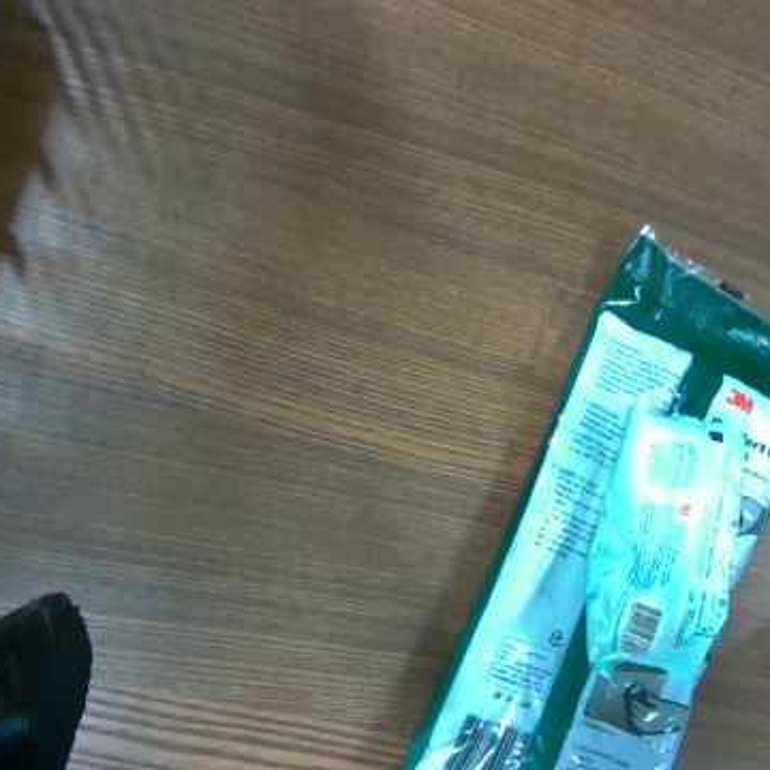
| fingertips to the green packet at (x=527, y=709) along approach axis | 14.5 cm |
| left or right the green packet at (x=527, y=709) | right |
